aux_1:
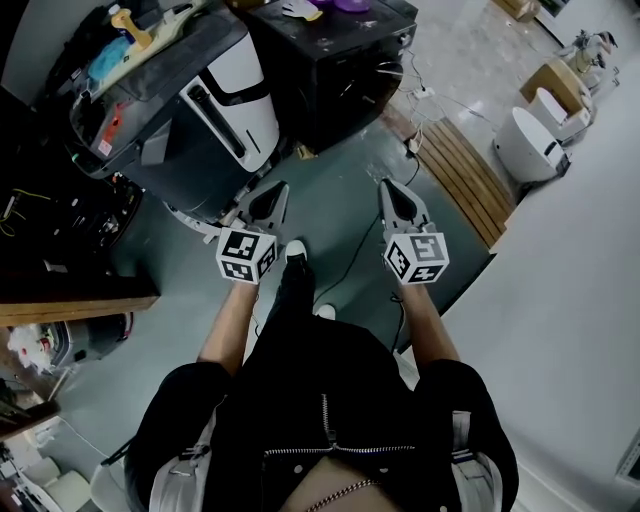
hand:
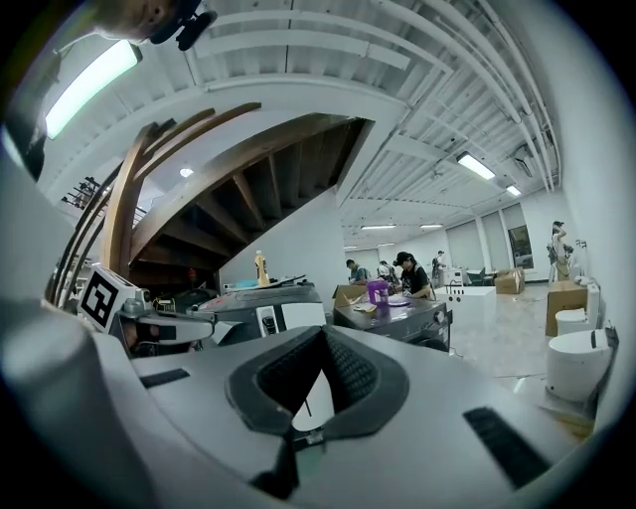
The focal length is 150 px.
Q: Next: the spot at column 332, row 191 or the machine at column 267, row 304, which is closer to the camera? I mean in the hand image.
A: machine at column 267, row 304
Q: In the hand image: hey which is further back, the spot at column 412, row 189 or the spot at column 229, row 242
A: spot at column 412, row 189
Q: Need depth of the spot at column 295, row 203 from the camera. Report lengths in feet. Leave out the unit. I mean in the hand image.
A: 6.3
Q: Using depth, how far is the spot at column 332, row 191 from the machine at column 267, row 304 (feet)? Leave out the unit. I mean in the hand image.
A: 6.8
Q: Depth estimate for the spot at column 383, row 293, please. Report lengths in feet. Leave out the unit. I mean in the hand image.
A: 3.3
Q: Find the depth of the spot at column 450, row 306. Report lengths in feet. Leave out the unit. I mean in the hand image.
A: 8.4
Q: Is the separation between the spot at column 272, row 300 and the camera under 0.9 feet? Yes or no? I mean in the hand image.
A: no
